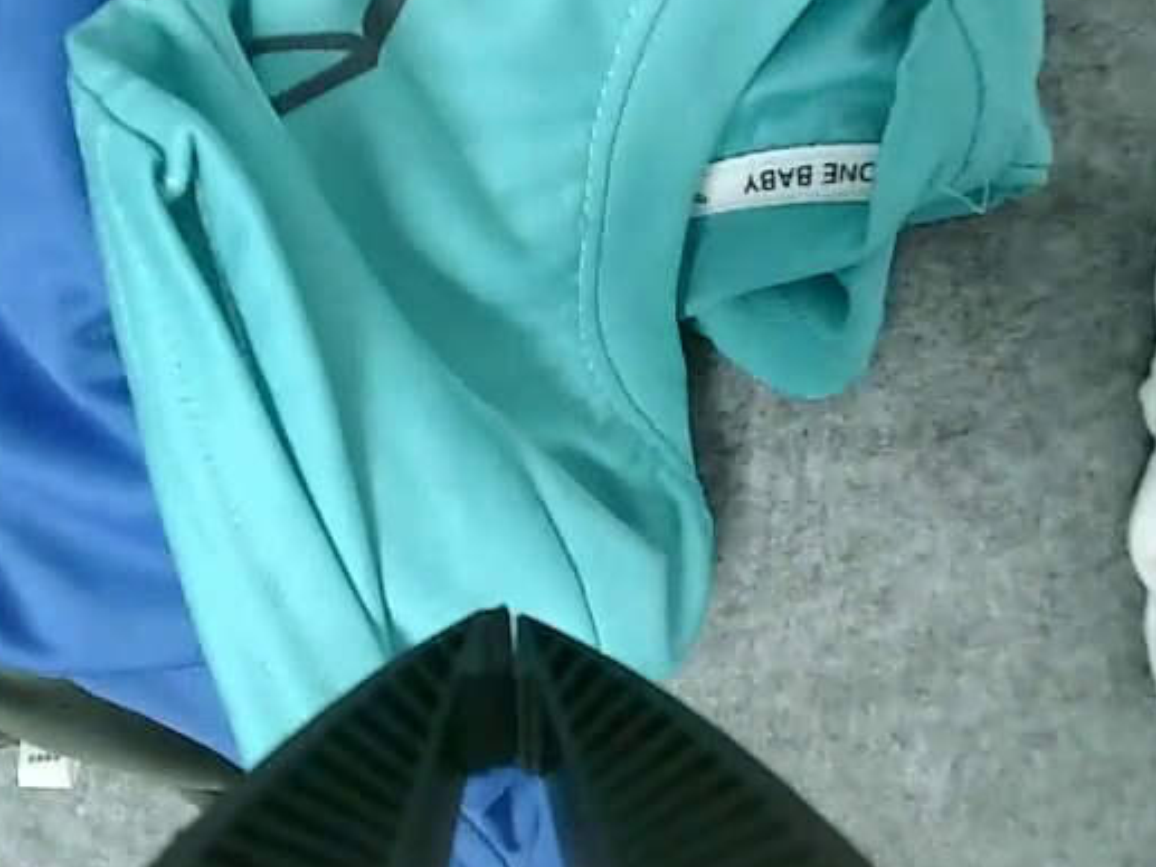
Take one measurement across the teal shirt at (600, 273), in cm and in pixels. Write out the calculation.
Real span ≈ 14.7 cm
Endpoints: (126, 363), (1005, 198)
Apparent span = √((1005 − 126)² + (363 − 198)²) = 894 px
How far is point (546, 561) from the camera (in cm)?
17.0
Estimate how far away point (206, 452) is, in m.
0.140
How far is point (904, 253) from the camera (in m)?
0.206
